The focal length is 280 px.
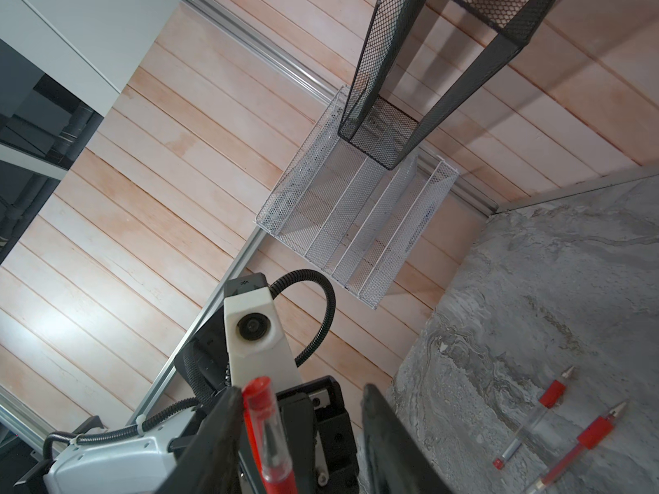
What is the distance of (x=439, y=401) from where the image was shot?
47.7 cm

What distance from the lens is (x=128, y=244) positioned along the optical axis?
2.139ft

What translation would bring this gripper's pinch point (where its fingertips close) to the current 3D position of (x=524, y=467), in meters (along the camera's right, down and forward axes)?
(0.214, 0.168, 0.222)

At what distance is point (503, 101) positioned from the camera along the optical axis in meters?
0.50

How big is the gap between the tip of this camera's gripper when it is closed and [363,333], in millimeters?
624

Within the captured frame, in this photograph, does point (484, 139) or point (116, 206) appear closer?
point (484, 139)

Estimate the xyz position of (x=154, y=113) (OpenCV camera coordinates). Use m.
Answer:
(-0.460, -0.328, 0.675)

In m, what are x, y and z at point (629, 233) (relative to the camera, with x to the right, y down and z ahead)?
(0.359, -0.016, 0.370)

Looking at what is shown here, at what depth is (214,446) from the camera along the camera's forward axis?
0.07 metres

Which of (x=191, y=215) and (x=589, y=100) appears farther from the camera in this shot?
(x=191, y=215)

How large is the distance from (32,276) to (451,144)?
1054mm

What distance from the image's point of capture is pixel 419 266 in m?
0.71

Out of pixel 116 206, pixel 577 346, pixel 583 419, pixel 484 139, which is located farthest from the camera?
pixel 116 206

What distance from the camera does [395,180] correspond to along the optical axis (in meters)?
0.63

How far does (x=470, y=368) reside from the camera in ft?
1.51

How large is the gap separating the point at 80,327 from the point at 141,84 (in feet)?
1.97

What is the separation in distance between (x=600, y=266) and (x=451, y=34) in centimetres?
35.9

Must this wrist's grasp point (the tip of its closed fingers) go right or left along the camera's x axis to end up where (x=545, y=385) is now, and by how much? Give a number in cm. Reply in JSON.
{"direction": "right", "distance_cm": 25.8}

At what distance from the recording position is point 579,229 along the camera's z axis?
1.424 ft

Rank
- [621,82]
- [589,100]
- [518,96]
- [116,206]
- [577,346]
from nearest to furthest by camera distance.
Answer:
[577,346] → [621,82] → [589,100] → [518,96] → [116,206]

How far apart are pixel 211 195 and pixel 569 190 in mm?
728

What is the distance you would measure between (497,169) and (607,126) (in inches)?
7.47

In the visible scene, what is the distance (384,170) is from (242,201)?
1.168 feet

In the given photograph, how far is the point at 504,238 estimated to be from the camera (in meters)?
0.58

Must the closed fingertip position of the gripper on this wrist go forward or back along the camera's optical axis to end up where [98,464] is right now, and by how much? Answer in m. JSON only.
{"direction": "forward", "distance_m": 0.191}

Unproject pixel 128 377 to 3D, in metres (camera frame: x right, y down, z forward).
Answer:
(-0.496, 0.299, 0.635)
